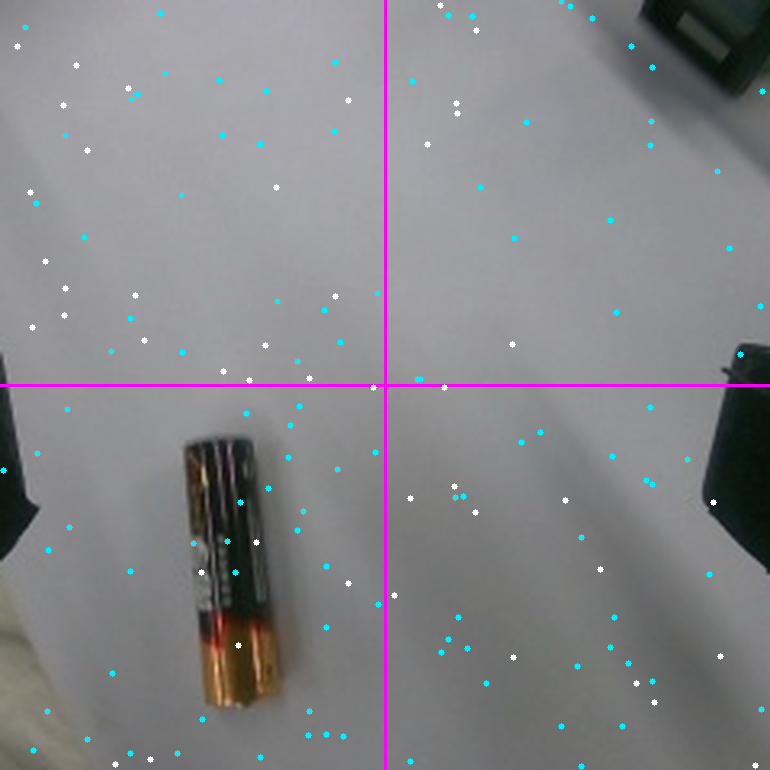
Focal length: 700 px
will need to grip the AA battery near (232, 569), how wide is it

0.5 in

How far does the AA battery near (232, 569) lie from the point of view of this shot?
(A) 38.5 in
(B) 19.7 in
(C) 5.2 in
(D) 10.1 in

(C) 5.2 in

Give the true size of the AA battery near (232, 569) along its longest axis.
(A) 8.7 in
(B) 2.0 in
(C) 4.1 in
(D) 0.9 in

(B) 2.0 in

